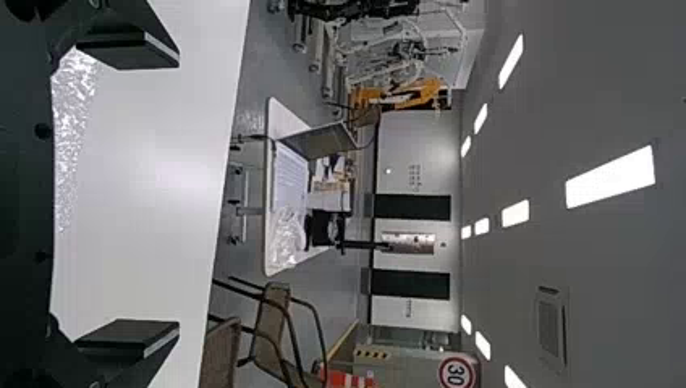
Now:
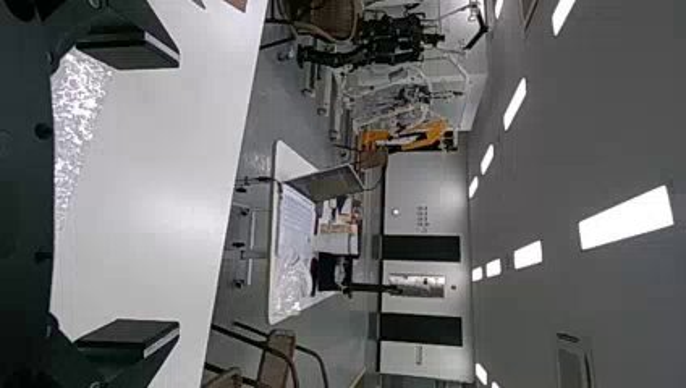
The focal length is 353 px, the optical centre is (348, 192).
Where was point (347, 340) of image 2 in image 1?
[339, 294]
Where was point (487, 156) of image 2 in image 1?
[481, 115]
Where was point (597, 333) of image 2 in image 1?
[576, 286]
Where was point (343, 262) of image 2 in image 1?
[337, 219]
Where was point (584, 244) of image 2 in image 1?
[570, 203]
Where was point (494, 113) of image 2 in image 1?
[489, 71]
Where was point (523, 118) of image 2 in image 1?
[519, 76]
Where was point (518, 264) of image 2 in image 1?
[506, 222]
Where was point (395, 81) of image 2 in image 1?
[389, 36]
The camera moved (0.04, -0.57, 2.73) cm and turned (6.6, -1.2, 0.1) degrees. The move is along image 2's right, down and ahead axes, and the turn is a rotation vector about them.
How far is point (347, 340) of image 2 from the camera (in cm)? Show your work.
Match in image 1: (339, 294)
Lens distortion: small
With the camera's turn undone = (339, 294) rotated by (-6.6, 1.2, -0.1) degrees = (346, 340)
Parallax in x = 346 - 347 = -1 px, too small to triangulate
Estimated depth ≈ 649.9 cm
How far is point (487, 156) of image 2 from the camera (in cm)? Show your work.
Match in image 1: (481, 115)
Lens distortion: small
With the camera's turn undone = (481, 115) rotated by (-6.6, 1.2, -0.1) degrees = (487, 156)
Parallax in x = 487 - 487 = 0 px, too small to triangulate
Estimated depth ≈ 769.1 cm
